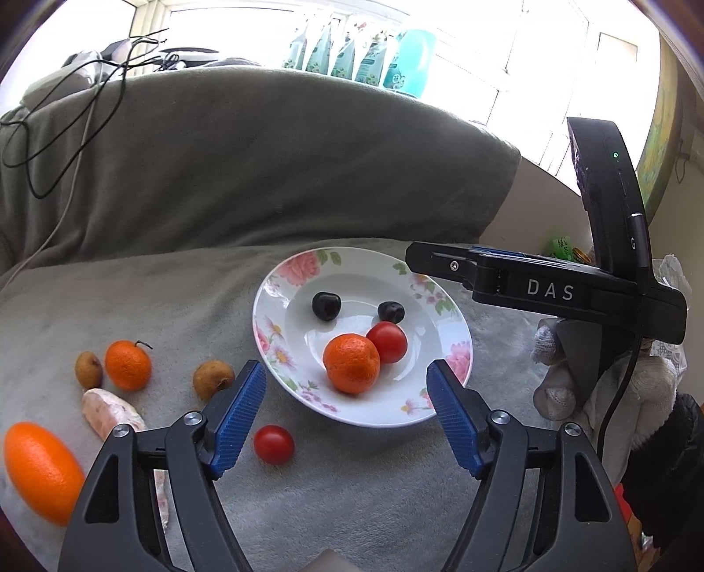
Looking through the camera, the loose tomato at (274, 445) is about 5.2in away.
Seen from the camera, the spot at (395, 501) lies at a depth of 5.1in.
The floral white plate at (273, 308) lies at roughly 7.8in from the camera.
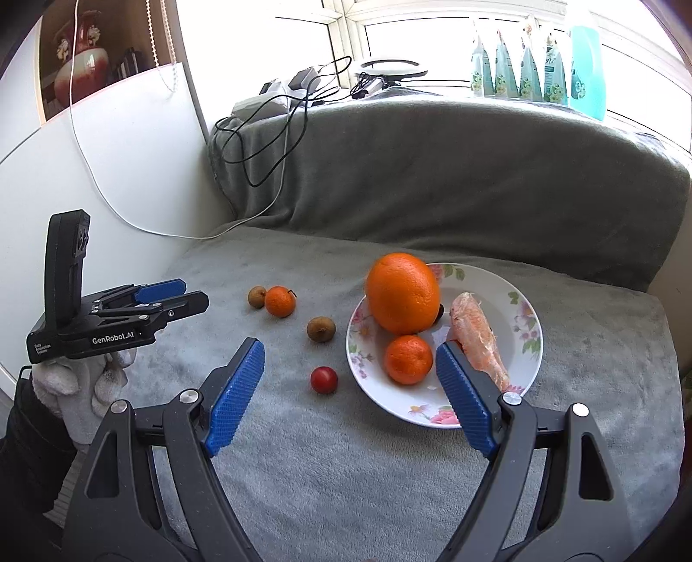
Looking through the camera, the brown fruit at (321, 328) is about 10.1in away.
Seen from the camera, the loose mandarin at (280, 301) lies at a depth of 11.4in.
The floral plate at (433, 416) lies at roughly 6.5in from the camera.
